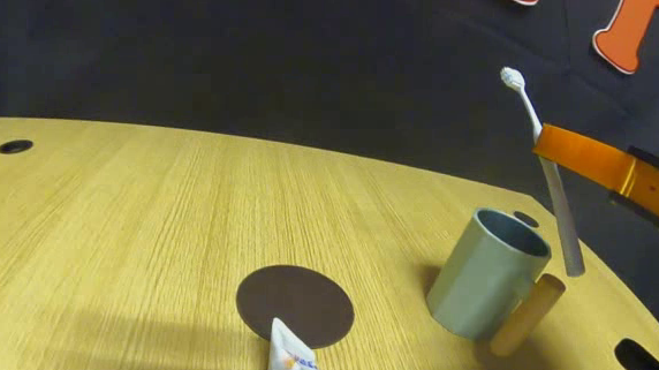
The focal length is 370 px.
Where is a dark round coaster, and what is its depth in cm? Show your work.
Location: (295, 304)
Edge pixels: (236, 293), (353, 316)
Size in the image = √((353 − 236)² + (316 − 293)²) = 119 px
True size ≈ 9.8 cm
Distance = focal length × true size ÷ size in the image = 370 × 9.8 ÷ 119 = 30.5 cm
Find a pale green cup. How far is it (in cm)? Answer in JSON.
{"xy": [487, 273], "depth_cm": 25.3}
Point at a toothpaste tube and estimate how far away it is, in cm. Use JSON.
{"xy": [292, 367], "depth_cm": 21.1}
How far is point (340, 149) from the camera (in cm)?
59.1
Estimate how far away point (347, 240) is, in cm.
38.8
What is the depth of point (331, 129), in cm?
56.4
